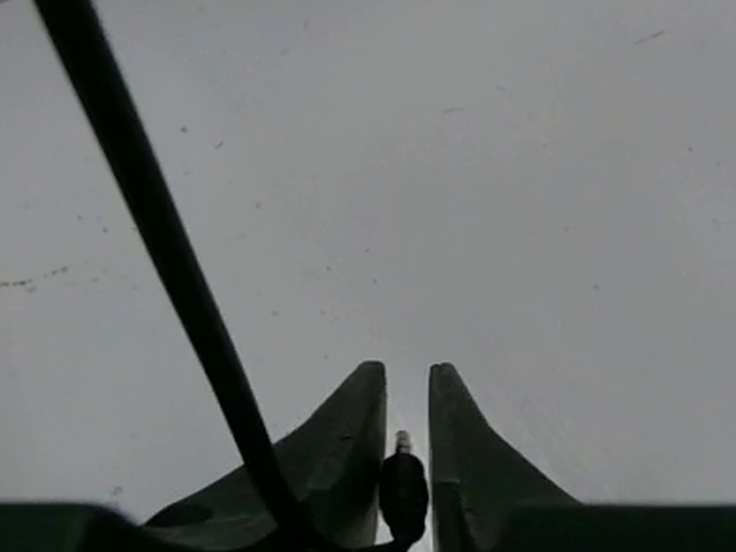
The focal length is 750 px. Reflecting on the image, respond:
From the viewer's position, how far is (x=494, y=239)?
0.284m

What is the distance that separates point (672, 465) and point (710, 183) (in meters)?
0.120

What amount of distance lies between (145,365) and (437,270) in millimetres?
115

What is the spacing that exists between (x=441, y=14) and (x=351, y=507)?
0.338 m

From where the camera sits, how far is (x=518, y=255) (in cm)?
27.7

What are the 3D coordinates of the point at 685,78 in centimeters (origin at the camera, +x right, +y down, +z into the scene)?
(14.0, -8.7, 31.7)

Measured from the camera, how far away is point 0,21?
0.488 meters

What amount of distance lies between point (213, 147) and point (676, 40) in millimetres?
222

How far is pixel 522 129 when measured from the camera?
0.319 m

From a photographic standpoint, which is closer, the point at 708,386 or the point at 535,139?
the point at 708,386

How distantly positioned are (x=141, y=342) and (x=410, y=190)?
122 millimetres

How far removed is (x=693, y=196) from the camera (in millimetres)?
275

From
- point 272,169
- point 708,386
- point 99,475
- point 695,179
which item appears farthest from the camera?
point 272,169

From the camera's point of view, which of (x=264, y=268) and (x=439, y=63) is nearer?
(x=264, y=268)

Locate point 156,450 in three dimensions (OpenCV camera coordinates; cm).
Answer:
(-7.2, 6.0, 26.0)

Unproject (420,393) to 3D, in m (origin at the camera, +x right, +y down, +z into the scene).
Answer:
(0.018, 0.039, 0.249)

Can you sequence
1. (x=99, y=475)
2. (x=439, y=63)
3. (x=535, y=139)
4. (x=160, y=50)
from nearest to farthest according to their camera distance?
(x=99, y=475) → (x=535, y=139) → (x=439, y=63) → (x=160, y=50)

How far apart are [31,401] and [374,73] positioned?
0.695 feet

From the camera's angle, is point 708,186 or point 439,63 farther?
point 439,63

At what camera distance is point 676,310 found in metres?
0.246

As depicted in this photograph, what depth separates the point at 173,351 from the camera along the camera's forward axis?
0.286m

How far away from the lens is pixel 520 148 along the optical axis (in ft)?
1.026

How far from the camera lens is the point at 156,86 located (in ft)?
1.321
